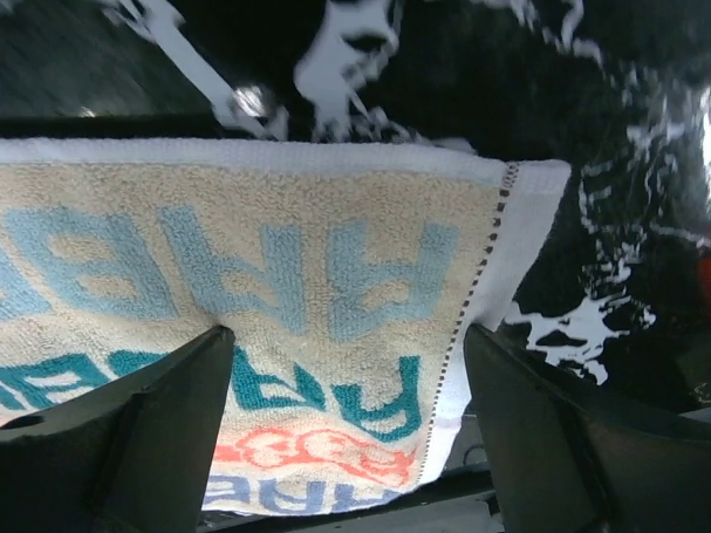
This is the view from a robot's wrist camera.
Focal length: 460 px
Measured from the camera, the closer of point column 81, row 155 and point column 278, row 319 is point column 81, row 155.
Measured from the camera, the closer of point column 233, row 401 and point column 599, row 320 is point column 599, row 320.
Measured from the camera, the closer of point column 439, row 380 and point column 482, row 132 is point column 482, row 132.
